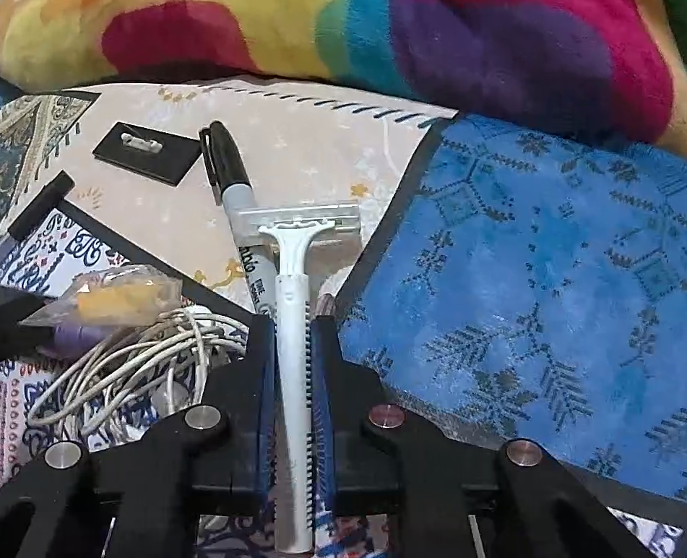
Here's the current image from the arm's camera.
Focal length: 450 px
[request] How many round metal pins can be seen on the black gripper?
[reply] There are four round metal pins on the gripper.
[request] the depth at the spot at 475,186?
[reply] Approximately 152 millimeters.
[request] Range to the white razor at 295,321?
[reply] Approximately 121 millimeters.
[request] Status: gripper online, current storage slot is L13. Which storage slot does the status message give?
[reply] The current storage slot is L13.
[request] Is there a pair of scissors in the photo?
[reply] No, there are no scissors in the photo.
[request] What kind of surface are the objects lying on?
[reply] A colourful patterned cloth
